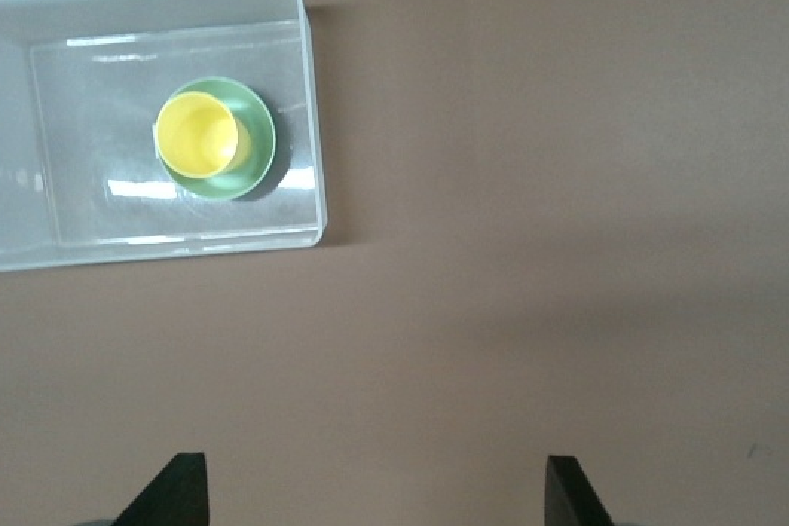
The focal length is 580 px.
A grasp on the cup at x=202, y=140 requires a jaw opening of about 9cm.
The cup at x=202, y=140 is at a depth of 57cm.
